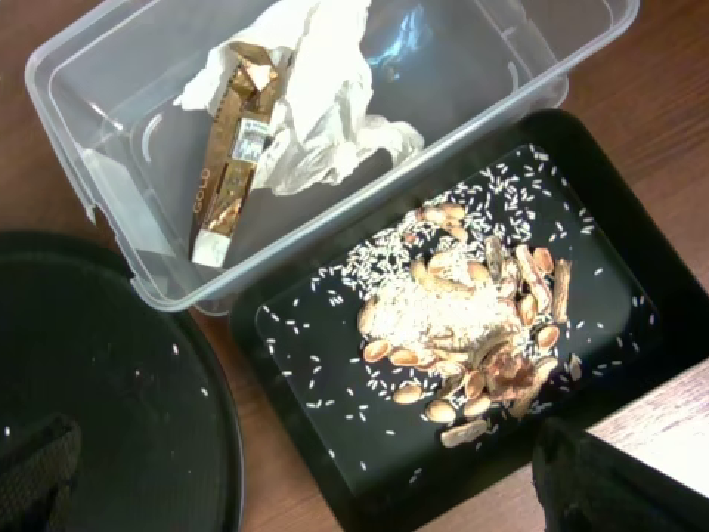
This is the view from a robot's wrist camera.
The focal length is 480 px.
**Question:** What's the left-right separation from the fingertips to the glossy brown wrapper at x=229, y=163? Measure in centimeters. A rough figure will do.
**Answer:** left 6 cm

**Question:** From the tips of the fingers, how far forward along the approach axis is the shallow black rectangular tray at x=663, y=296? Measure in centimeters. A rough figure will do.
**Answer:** 21 cm

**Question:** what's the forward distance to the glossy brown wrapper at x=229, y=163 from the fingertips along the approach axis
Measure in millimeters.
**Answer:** 270 mm

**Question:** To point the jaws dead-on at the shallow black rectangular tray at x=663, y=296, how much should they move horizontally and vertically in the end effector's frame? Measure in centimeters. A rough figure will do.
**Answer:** right 24 cm, down 8 cm

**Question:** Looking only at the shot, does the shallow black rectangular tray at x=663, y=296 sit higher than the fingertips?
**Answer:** yes

